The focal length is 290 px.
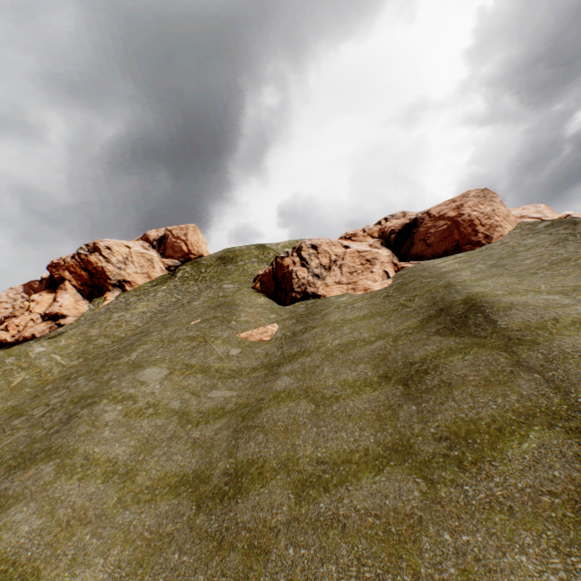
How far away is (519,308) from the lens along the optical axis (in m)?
9.77

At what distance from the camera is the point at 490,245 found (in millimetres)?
20297

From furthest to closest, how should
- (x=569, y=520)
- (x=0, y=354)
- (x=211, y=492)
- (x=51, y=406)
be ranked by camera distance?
(x=0, y=354) → (x=51, y=406) → (x=211, y=492) → (x=569, y=520)

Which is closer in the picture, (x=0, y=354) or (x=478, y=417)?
(x=478, y=417)

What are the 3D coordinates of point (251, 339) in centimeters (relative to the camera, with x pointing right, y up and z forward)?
(-256, -328, 1928)

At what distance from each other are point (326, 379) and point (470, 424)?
5455mm

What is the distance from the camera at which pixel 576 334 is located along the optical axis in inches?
312

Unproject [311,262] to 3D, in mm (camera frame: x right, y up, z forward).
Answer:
(2099, 2724, 28578)

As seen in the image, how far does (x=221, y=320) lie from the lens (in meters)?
23.2

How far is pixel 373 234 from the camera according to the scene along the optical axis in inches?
1891

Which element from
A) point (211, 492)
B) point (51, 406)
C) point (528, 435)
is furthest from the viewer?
point (51, 406)

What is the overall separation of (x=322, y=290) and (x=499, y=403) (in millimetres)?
18760

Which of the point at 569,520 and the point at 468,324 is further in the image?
the point at 468,324

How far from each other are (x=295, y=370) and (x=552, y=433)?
8.76 m

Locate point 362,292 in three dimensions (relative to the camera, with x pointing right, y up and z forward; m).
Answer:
(5.23, -0.16, 21.05)

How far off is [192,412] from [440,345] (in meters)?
10.6

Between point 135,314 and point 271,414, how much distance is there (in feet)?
95.5

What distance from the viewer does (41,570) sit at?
7.21m

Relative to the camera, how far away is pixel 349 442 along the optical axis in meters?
7.91

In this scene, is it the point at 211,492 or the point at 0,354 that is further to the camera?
the point at 0,354

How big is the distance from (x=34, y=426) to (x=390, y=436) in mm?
17060

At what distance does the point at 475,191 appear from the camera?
24.4m

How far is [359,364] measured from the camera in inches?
459
